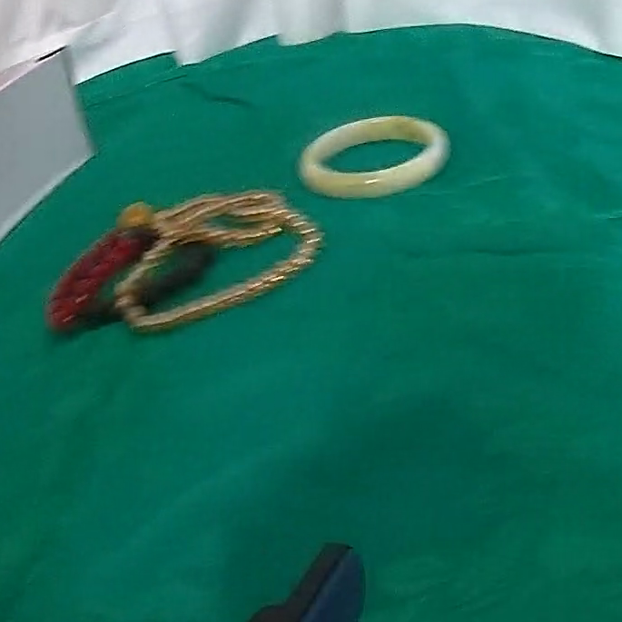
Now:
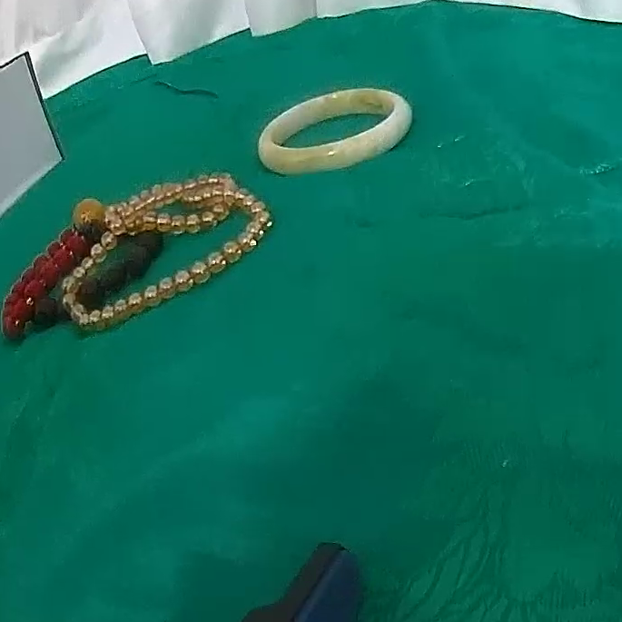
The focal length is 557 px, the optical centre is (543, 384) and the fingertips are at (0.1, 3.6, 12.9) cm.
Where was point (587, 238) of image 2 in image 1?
[607, 280]
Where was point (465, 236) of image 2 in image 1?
[504, 275]
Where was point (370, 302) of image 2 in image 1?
[423, 331]
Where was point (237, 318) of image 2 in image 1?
[294, 333]
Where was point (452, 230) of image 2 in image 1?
[493, 268]
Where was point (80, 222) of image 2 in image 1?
[128, 225]
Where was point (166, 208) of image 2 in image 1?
[215, 221]
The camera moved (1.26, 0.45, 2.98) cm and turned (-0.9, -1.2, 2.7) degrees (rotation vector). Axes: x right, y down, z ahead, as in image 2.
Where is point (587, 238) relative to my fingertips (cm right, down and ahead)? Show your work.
In image 1: (607, 280)
Lens distortion: too large to triangulate
Depth by eye: about 18.6 cm
Right of the camera = (x - centre x) * depth / focal length = (587 - 543) * 18.6 / 557 = 1.5 cm
Down from the camera = (y - centre y) * depth / focal length = (238 - 384) * 18.6 / 557 = -4.9 cm
From the fingertips = (right, down, depth) - fingertips = (1.5, -4.9, 18.6) - (0.1, 3.6, 12.9) = (1.4, -8.5, 5.7) cm
Between the fingers? no
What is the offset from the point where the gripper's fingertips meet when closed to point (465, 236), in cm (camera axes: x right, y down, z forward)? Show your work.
In image 1: (504, 275)
Lens distortion: small
Without the rotation = (504, 275) rotated by (0.9, 1.2, -2.7) degrees = (510, 268)
Parallax in x = 510 - 465 = 45 px
Pixels from centre = 510 - 543 = -33 px
Depth = (focal length * move right - pixels from centre * move ahead) / parallax = (557 * 1.26 - (-33) * 2.98) / 45 = (701.82 - (-98.34)) / 45 = 800.16 / 45 = 17.8 cm
Right of the camera: about -2.6 cm
Down from the camera: about -4.9 cm
From the fingertips = (right, down, depth) - fingertips = (-2.6, -4.9, 17.8) - (0.1, 3.6, 12.9) = (-2.7, -8.5, 4.9) cm
Between the fingers? no
